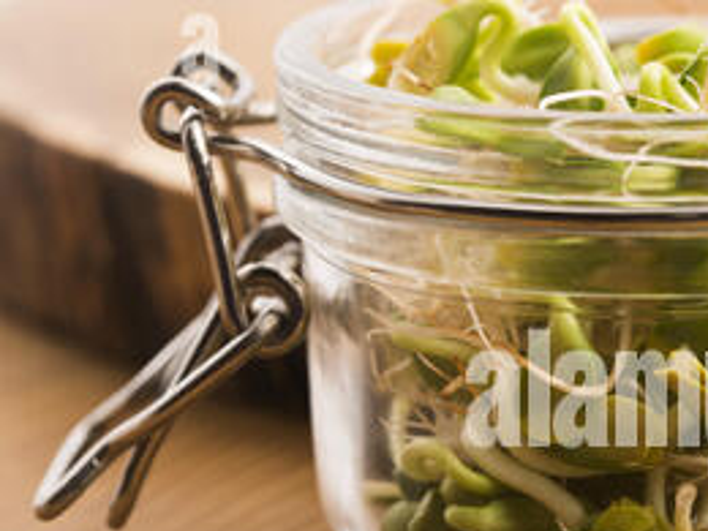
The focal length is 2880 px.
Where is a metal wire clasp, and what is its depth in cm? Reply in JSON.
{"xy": [221, 322], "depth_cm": 33.2}
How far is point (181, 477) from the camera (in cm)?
37.3
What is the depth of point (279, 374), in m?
0.388
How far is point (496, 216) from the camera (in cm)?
29.1
